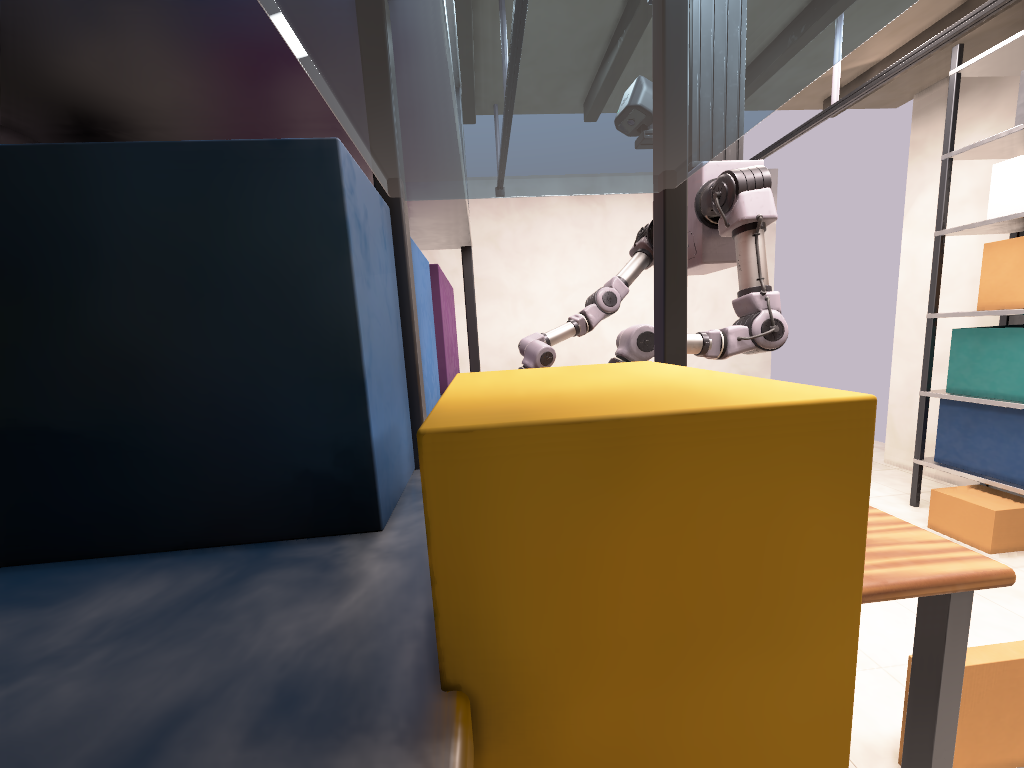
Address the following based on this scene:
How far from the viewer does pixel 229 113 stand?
0.445m

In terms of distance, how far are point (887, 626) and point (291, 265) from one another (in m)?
2.439

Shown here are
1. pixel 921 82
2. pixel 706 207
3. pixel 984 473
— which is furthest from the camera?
pixel 921 82

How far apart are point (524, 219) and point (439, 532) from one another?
14.486 feet

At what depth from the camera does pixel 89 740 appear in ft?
0.391

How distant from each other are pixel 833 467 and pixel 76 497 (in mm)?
390

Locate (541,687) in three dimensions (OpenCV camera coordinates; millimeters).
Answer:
(11, 109, 131)

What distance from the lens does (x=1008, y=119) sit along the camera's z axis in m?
2.353

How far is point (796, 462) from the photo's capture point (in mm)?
128

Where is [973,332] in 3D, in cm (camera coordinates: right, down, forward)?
(272.3, -30.4, 215.3)

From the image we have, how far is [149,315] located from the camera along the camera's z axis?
0.211 metres

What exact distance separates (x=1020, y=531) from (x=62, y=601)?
350.8cm

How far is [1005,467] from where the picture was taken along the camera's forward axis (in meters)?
2.058

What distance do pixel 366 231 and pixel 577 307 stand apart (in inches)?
165.34

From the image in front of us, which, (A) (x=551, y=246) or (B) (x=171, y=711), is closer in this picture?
(B) (x=171, y=711)

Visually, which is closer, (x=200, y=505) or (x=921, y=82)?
(x=200, y=505)

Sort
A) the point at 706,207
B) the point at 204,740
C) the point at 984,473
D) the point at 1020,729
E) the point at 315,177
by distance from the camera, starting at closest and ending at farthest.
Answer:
the point at 204,740, the point at 315,177, the point at 706,207, the point at 1020,729, the point at 984,473

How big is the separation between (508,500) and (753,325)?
91.2 cm

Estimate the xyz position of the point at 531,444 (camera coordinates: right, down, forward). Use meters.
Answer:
(0.006, 0.020, 0.119)

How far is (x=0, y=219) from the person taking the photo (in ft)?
0.652

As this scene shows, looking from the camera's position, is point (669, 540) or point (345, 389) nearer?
point (669, 540)

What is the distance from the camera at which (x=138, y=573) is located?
209 mm

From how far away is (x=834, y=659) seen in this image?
14.0 cm
